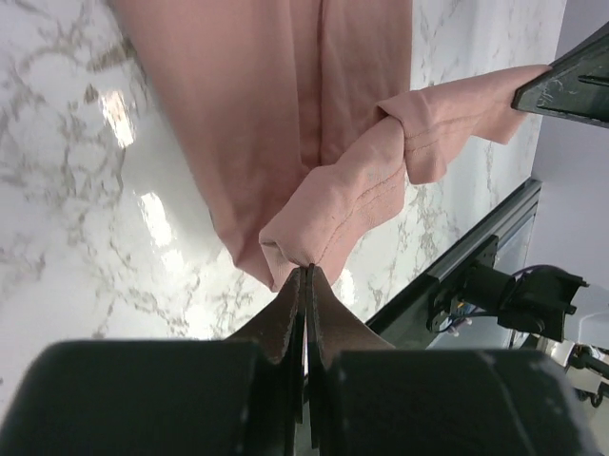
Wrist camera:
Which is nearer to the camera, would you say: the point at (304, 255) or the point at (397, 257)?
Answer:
the point at (304, 255)
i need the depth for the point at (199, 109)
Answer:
20 centimetres
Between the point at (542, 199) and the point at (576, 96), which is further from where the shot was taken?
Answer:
the point at (542, 199)
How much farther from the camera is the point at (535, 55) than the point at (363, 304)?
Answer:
11 centimetres
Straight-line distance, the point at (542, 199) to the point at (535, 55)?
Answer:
33 centimetres
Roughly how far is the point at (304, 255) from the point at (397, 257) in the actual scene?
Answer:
29 centimetres
